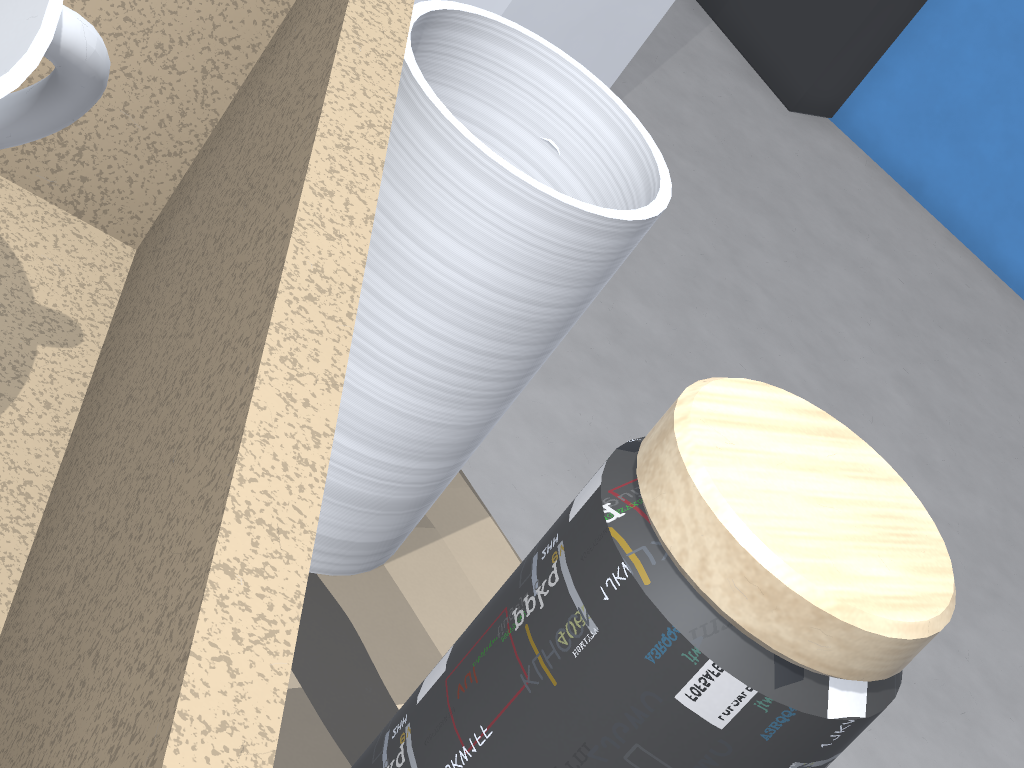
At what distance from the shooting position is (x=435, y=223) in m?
0.454

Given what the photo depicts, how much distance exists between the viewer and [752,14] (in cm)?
293.2

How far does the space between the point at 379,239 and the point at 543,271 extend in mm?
34

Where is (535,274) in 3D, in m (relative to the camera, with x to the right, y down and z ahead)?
(0.005, -0.022, 0.461)

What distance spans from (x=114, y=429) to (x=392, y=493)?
8.1cm

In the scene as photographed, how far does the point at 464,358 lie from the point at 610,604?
4.29 inches

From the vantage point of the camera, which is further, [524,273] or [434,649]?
[434,649]

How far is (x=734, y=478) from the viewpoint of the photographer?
372 millimetres

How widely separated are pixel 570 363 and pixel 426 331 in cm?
162.9

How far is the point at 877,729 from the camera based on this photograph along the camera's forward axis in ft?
6.348

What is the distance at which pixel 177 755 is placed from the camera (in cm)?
26.4

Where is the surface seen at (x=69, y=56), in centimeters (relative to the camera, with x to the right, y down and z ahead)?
(-7.9, -5.9, 40.6)

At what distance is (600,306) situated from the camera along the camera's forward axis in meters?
2.211

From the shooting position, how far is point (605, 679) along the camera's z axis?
0.376m

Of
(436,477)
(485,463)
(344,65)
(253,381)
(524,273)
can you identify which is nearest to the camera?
(253,381)

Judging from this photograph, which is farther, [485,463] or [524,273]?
[485,463]

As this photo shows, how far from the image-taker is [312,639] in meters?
0.490
